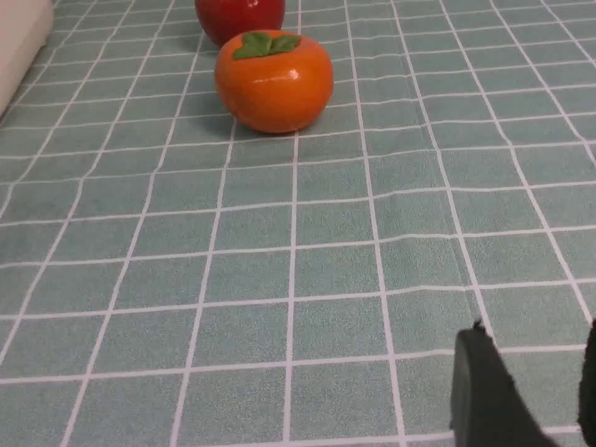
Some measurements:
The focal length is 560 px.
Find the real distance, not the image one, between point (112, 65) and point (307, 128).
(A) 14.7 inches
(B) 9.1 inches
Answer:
B
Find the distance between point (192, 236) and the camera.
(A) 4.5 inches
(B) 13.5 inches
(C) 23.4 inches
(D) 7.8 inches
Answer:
B
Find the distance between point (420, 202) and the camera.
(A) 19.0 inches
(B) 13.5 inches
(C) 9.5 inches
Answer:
B
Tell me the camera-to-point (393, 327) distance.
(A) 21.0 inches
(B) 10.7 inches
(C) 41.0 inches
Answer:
B
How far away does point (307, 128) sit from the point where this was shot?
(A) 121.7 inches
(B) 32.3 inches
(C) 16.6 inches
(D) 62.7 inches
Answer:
C
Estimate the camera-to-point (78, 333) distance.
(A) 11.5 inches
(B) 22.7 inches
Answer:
A
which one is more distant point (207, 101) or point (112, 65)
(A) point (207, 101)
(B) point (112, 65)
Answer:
B
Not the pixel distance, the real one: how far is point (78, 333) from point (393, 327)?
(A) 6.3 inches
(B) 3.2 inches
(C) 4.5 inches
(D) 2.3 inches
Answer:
A
